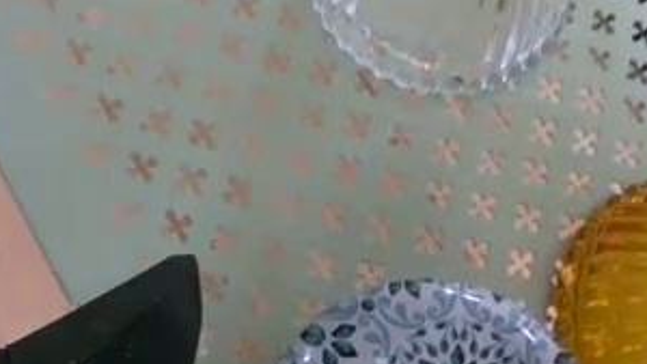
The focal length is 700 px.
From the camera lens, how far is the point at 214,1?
0.173 m

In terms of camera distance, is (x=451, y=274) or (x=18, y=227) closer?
(x=451, y=274)

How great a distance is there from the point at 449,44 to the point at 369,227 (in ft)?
0.160

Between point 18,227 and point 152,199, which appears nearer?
point 152,199

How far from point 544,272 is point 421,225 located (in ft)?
0.104

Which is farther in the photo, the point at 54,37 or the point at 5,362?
the point at 54,37

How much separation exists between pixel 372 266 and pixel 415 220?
1.5cm

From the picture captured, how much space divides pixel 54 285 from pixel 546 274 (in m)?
0.218

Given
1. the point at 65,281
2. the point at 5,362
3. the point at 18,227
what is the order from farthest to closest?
the point at 18,227, the point at 65,281, the point at 5,362

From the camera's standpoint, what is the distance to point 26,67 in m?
0.167

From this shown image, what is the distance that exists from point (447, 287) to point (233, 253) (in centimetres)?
5.5

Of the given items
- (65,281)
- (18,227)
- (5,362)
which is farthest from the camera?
(18,227)

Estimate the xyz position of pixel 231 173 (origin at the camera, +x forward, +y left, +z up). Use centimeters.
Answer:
(16.4, 2.1, 0.2)

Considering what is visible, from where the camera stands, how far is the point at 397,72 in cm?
17.0

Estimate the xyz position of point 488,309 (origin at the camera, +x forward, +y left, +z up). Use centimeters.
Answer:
(12.4, -3.0, -2.3)

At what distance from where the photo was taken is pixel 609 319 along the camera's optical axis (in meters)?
0.152

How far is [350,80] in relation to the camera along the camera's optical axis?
170mm

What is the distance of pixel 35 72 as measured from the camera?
16.7 cm

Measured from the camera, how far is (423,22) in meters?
0.169

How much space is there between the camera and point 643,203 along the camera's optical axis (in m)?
0.160

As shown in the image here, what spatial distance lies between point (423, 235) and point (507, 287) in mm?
23

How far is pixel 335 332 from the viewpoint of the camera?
0.121m

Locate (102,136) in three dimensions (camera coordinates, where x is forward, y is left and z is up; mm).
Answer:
(164, 50, 10)
